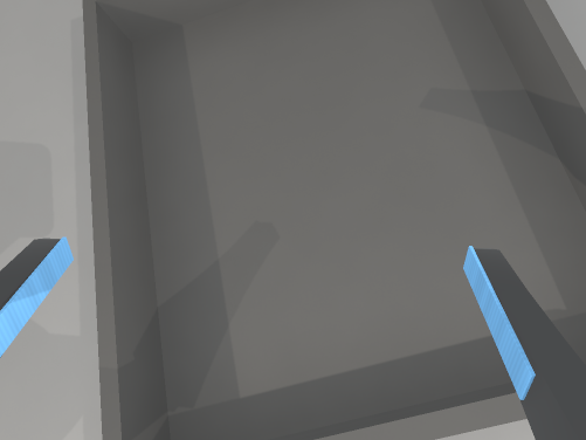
The point at (501, 248) — depth (cm)? 17.4
How far into the scene is the tray at (350, 201), counting from the camera (cm)? 19.5
Depth reading at the point at (363, 272) (cm)? 18.5
For the point at (36, 6) and the point at (550, 117), how much farther from the camera is the first (cm)? 11.6
what's the real distance the tray at (350, 201) to the point at (363, 272)
Report lengths in cm. 3.2
Can you measure the point at (339, 36) to the point at (537, 179) (cm)? 12.0
the point at (339, 36) or the point at (537, 179) nearer to camera point at (537, 179)
Depth of the point at (107, 9) from the viewer (cm)? 23.3
